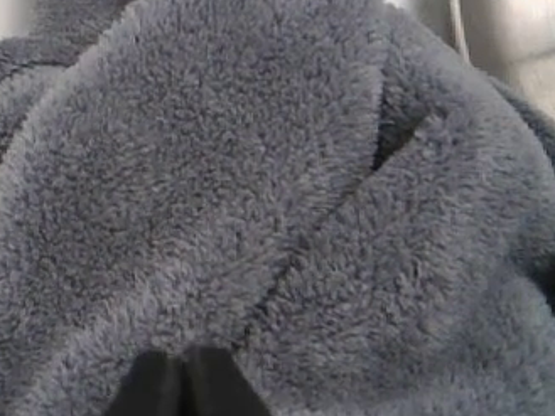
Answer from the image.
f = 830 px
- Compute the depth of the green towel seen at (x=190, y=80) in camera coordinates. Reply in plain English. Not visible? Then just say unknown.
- unknown
